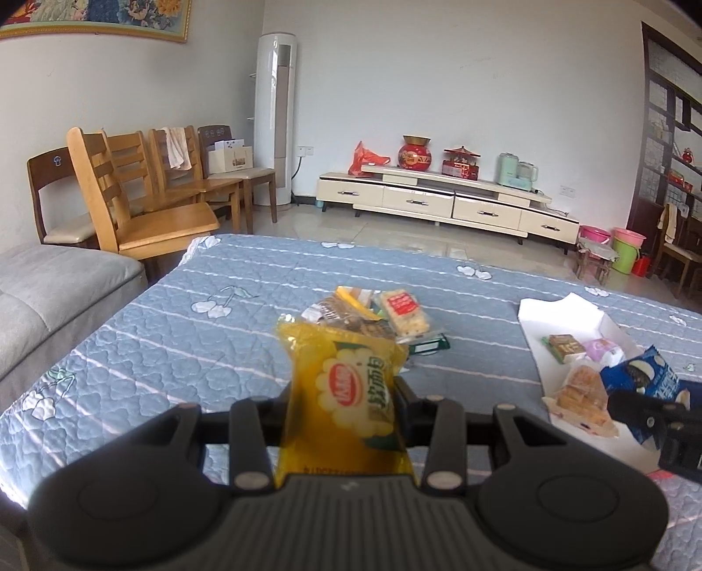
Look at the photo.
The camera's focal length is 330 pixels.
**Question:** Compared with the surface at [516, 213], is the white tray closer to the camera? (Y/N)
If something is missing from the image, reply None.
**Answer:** Y

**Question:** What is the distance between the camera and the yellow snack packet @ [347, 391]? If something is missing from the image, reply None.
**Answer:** Around 0.11 m

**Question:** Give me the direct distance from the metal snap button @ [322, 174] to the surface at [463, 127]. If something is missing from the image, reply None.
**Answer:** None

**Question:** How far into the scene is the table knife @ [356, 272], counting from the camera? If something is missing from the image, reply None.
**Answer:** None

